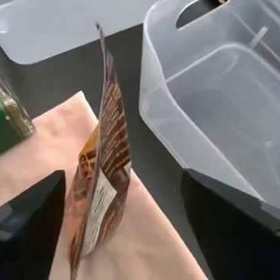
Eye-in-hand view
The surface at (151, 251): more than 11 centimetres from the lens or not? Answer in JSON.
=> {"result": true}
Please compute the straight-line distance between the surface at (142, 105) and the surface at (75, 15). (Unit: centimetres) Answer in JSON.
=> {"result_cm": 8.5}
Tell me the distance from the camera to the surface at (142, 105). (Unit: centimetres) Answer in JSON.
=> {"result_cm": 19.0}
What's the range from the camera to the surface at (183, 166) in centimetres? Answer in JSON.
=> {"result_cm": 19.0}
please estimate depth for the surface at (3, 11)
(Unit: centimetres) Answer in JSON.
=> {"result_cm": 14.5}
Find the distance between the surface at (195, 16) and the surface at (28, 98). (Unit: centimetres) Answer in JSON.
=> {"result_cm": 17.7}
Is the surface at (75, 15) nearer the camera than the surface at (195, 16), or is it the reverse? Answer in JSON.
=> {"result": "surface at (75, 15)"}
